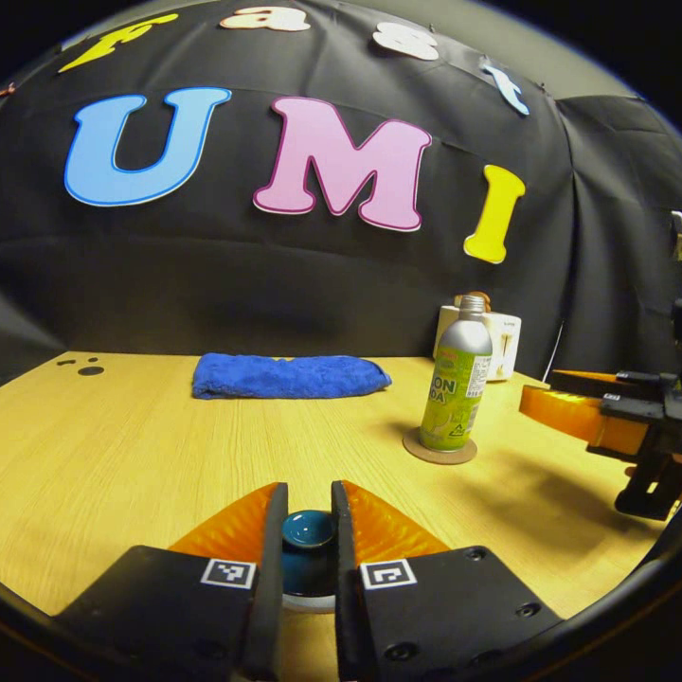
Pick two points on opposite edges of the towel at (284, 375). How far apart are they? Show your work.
Real size ≈ 35.8 cm
Opposite edges: (193, 376), (387, 375)
Size in pixels = √((387 − 193)² + (376 − 375)²) = 194 px
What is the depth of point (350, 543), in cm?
8.0
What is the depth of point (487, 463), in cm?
28.9
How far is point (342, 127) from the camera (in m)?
0.477
